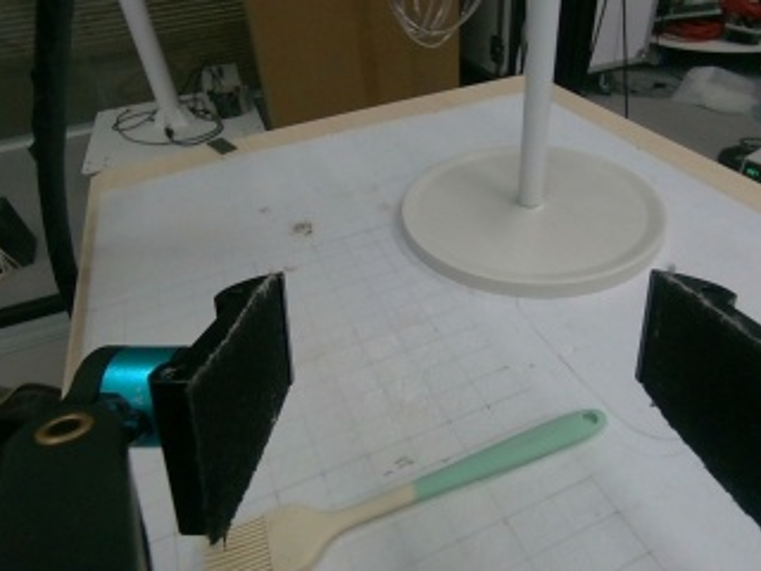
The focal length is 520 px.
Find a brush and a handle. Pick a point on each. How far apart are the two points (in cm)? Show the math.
Brush: pixel (279, 541), depth ≈ 22.7 cm
Handle: pixel (576, 424), depth ≈ 26.3 cm
Difference in the image plane ≈ 14.9 cm
Depth difference = 26.3 - 22.7 = 3.6 cm
Total distance = √(difference in the image plane² + depth difference²) = √(14.9² + 3.6²) = 15.3 cm
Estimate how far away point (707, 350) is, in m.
0.083
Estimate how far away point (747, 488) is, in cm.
7.4
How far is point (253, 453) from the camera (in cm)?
8.4
